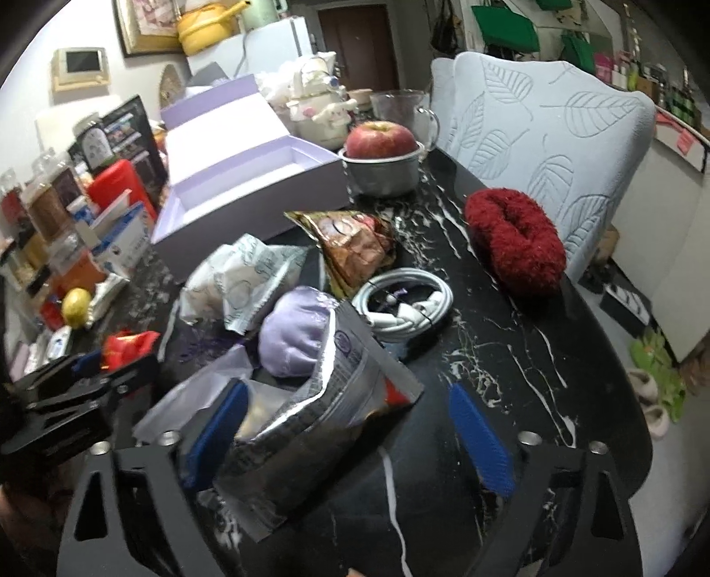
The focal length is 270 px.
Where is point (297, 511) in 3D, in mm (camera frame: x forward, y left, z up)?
(111, 27, -110)

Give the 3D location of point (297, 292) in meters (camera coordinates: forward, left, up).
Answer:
(0.173, 0.033, 0.007)

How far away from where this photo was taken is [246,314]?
0.160 m

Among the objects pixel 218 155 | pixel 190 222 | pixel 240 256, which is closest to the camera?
pixel 240 256

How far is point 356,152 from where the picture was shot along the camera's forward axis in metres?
0.254

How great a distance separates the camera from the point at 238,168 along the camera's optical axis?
0.398 m

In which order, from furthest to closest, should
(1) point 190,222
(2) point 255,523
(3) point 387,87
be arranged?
1. (3) point 387,87
2. (1) point 190,222
3. (2) point 255,523

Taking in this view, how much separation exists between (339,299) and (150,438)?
0.482 ft

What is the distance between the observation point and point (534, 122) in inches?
11.05

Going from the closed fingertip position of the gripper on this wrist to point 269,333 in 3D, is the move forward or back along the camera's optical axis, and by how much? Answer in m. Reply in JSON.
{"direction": "forward", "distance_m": 0.032}

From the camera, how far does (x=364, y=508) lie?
0.109m

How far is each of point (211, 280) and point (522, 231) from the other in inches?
8.88

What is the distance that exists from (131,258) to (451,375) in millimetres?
430

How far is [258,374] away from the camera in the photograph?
17.3cm

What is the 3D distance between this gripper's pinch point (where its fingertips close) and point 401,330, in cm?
4.1

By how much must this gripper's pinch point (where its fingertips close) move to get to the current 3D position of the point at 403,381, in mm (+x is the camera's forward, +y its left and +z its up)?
(12, -28, -6)

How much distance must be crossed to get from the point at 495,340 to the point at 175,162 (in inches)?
21.50

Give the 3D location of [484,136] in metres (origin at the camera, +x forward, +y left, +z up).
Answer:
(0.388, -0.248, 0.305)

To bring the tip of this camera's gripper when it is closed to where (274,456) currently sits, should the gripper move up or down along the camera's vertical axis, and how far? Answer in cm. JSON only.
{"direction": "down", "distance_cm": 2.6}

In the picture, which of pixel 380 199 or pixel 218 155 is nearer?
pixel 380 199

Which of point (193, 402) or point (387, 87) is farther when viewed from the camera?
point (387, 87)

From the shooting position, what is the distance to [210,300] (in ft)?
0.542

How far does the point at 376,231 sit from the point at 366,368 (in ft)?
0.325

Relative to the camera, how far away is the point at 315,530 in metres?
0.103

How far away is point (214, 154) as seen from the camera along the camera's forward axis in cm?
38.1

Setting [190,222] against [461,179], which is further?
[461,179]

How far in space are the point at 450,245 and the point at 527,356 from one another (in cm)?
12.0
